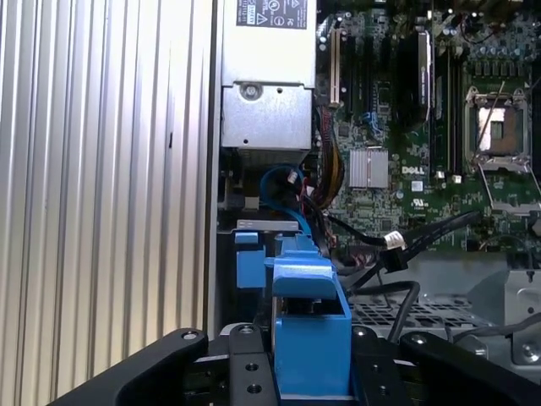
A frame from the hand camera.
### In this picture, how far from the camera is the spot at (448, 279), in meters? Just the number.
0.393

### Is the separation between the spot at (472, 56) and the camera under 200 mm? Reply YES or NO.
NO

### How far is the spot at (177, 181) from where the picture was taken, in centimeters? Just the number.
39.5

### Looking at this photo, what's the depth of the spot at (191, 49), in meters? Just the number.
0.402

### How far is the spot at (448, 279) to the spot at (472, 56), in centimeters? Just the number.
26.2

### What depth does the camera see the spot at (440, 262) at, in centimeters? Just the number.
39.3

